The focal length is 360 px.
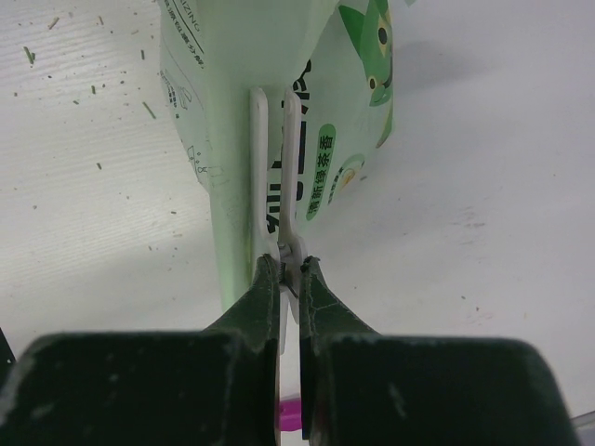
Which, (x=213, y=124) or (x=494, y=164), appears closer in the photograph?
(x=213, y=124)

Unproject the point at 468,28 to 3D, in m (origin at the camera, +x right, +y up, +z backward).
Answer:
(0.156, 0.179, -0.328)

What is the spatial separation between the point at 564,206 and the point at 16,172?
526 millimetres

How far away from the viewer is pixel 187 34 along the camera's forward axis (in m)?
0.172

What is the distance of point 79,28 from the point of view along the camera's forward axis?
0.288 m

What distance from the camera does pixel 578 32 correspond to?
34.2cm

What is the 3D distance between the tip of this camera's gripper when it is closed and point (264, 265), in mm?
22

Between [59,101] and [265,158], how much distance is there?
246 millimetres

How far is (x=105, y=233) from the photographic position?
0.323 meters

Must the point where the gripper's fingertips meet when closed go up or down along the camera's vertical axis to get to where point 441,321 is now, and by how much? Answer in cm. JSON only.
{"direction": "down", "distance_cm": 8.8}

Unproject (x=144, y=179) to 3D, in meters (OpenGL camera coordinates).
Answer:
(-0.134, 0.039, -0.318)

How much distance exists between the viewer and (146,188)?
0.320 metres

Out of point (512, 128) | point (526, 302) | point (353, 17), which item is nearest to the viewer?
point (353, 17)

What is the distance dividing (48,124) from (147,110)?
81mm

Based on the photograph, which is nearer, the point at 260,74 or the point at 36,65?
the point at 260,74

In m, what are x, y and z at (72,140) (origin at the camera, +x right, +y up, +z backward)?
(-0.190, 0.071, -0.304)

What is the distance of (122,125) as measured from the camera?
0.307m

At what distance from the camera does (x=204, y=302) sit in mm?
348

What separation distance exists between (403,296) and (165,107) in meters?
0.290

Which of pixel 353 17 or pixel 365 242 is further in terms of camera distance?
pixel 365 242

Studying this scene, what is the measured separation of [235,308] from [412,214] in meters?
0.298

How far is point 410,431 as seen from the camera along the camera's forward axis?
0.097 feet

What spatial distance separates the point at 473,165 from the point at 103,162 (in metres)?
0.344

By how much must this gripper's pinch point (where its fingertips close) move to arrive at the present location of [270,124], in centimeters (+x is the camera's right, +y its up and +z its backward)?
(-1.0, 5.8, -0.1)

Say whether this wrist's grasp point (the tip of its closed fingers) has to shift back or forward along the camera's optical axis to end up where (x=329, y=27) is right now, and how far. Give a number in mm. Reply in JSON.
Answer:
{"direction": "forward", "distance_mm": 26}

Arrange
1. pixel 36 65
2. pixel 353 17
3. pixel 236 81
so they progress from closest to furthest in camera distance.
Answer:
pixel 236 81
pixel 353 17
pixel 36 65

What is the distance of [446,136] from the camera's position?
0.346 m
